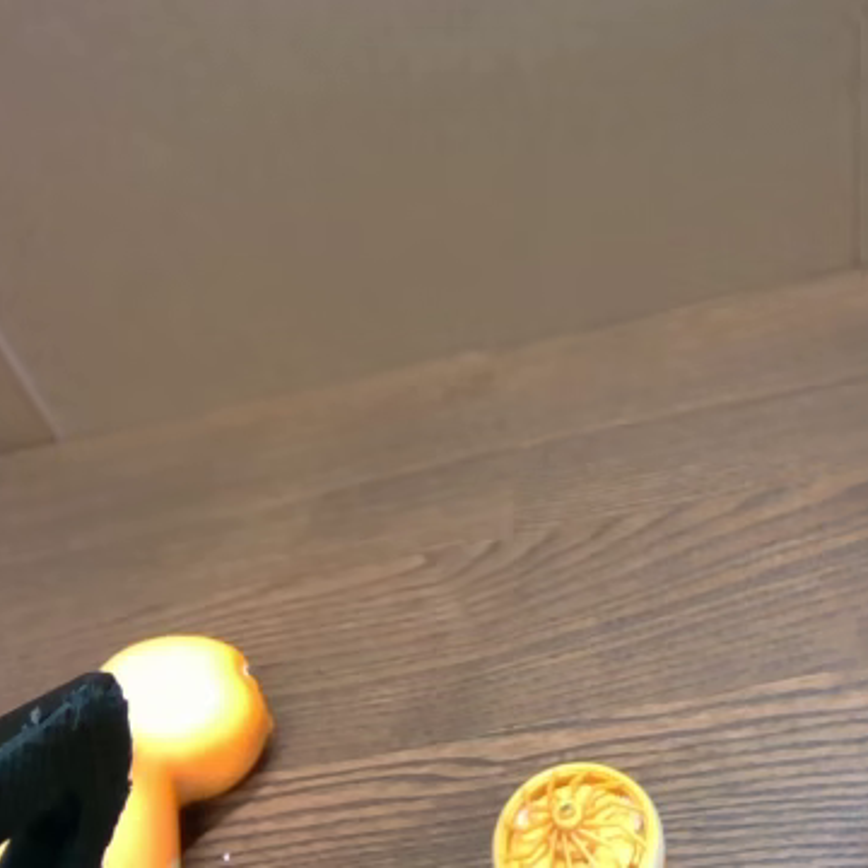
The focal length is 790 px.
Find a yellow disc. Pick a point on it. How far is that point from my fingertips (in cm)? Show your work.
Where the fingertips would meet: pixel (510, 713), depth ~ 9.5 cm
Yellow disc: pixel (579, 816), depth ~ 23.7 cm
Forward = object depth - fingertip depth = 23.7 - 9.5 = 14.2 cm
Right of the fingertips ~ 2.0 cm
Down from the fingertips ~ 8.1 cm
Total distance = sqrt(forward**2 + right**2 + down**2) = sqrt(14.2**2 + 2.0**2 + 8.1**2) = 16.5 cm
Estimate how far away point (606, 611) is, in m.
0.34
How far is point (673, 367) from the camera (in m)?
0.52
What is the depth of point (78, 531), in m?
0.51
